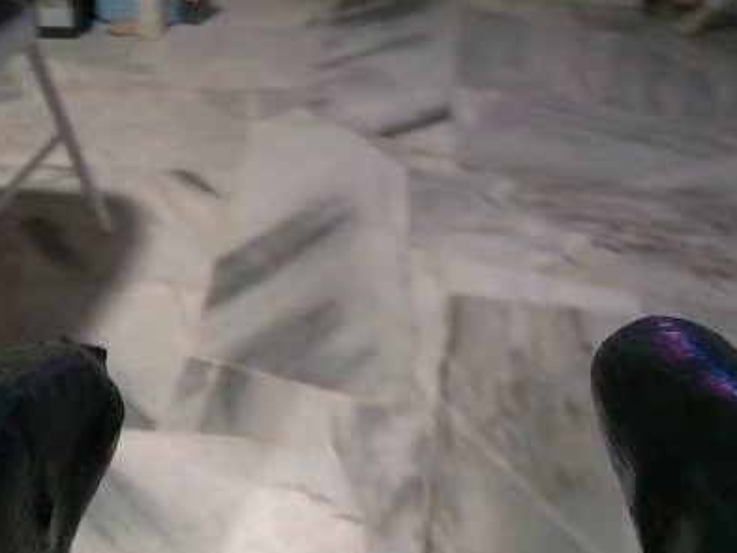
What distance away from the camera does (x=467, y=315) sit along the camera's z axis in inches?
47.49

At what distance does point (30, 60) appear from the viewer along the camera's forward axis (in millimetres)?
1008

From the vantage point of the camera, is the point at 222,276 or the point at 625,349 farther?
the point at 222,276

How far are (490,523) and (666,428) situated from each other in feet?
3.000

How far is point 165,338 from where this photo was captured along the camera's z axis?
1.071 metres

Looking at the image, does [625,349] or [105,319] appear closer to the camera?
[625,349]

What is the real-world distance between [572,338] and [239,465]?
1.862ft

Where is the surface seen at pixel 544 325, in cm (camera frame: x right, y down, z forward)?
(27.5, 7.8, 121.6)

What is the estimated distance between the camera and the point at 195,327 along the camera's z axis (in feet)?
3.602

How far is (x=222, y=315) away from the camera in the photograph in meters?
1.122

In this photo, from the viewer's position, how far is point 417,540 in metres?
0.910

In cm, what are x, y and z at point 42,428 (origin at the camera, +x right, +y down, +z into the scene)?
(-3.3, 1.5, 7.2)

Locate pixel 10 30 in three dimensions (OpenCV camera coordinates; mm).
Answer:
(-441, -303, 901)

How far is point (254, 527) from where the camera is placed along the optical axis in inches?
34.80

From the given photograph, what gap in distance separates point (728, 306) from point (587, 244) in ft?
0.807

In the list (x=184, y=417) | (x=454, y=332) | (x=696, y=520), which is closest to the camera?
(x=696, y=520)

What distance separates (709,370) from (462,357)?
3.498 feet

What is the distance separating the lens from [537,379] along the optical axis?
1.131 m

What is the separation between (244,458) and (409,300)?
394 mm

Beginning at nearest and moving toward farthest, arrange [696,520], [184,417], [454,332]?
1. [696,520]
2. [184,417]
3. [454,332]

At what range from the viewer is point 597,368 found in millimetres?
106

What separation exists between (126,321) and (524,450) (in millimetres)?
593

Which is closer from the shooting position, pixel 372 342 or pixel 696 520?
pixel 696 520
